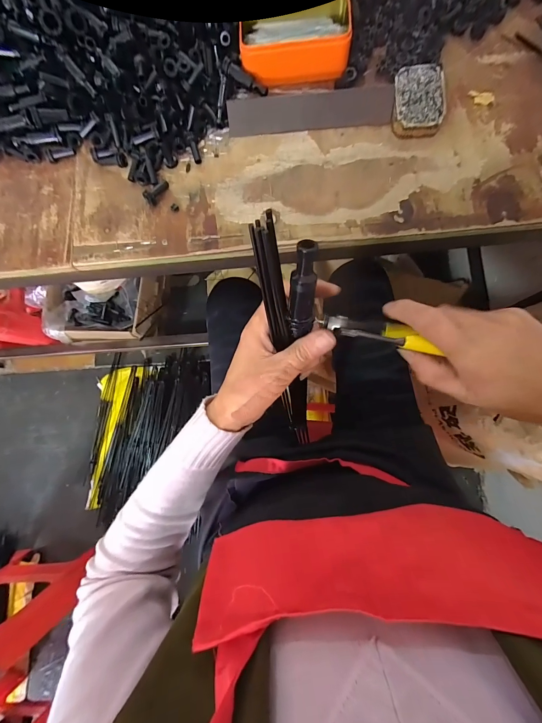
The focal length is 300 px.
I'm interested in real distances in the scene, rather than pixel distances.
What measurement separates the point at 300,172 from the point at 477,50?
28.4 cm

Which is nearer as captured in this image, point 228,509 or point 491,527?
point 491,527

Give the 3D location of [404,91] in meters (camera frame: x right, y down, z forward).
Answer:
(0.169, -0.343, 0.380)

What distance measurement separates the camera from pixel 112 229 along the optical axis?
41.3 cm

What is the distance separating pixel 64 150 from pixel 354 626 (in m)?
0.624

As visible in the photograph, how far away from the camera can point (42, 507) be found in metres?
1.088

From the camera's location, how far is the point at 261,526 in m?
0.245

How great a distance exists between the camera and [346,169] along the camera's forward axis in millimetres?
399

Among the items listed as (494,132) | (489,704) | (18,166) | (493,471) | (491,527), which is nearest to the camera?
(489,704)

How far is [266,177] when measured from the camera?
40.7 cm

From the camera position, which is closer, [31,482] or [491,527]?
[491,527]

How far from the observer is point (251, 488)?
1.471 feet

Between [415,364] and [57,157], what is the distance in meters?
0.547

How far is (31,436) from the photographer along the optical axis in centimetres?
111.6

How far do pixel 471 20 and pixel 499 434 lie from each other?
601 mm

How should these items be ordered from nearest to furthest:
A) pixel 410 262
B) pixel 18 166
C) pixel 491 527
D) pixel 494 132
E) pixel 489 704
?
pixel 489 704 → pixel 491 527 → pixel 494 132 → pixel 18 166 → pixel 410 262

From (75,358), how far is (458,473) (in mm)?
1455

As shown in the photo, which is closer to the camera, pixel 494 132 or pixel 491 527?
pixel 491 527

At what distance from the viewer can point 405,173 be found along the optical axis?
0.389m

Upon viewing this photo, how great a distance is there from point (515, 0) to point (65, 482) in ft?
5.150

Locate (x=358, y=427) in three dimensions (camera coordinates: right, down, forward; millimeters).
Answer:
(143, 108, 489)

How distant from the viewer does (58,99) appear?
0.413 metres

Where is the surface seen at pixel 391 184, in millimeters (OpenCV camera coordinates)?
(156, -229, 389)
